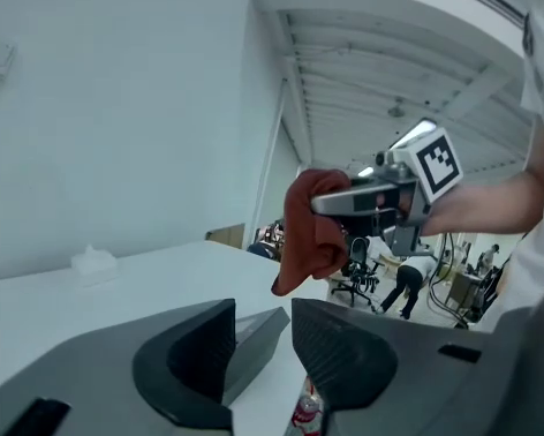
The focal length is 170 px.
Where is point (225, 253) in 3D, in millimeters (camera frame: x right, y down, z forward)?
(-202, 154, 731)

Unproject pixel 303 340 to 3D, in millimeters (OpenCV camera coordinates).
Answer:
(19, 73, 90)

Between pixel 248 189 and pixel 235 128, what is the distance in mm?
625

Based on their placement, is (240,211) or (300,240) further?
(240,211)

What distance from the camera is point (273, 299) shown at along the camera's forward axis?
47.7cm

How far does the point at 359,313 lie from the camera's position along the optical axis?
0.07 m

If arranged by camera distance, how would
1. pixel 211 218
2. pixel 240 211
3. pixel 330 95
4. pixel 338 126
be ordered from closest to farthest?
1. pixel 211 218
2. pixel 240 211
3. pixel 330 95
4. pixel 338 126

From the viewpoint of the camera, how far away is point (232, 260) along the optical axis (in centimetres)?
67.4

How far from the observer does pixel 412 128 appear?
1771 millimetres

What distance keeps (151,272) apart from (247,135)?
118.6 centimetres

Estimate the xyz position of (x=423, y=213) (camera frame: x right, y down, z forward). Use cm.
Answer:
(17.5, -0.4, 16.6)

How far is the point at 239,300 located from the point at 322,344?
414mm

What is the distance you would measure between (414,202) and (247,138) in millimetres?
1337

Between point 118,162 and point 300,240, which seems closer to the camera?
point 300,240

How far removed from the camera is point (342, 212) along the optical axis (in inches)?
7.86

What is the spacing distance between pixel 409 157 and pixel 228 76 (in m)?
1.09

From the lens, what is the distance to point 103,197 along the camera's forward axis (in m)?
0.42

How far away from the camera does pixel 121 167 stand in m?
0.46

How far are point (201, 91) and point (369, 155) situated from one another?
4.14 metres

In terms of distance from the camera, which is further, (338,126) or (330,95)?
(338,126)

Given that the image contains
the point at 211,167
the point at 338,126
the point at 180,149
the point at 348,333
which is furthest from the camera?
the point at 338,126

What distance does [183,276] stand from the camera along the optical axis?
47.2 cm

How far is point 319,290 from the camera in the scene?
21.57 inches
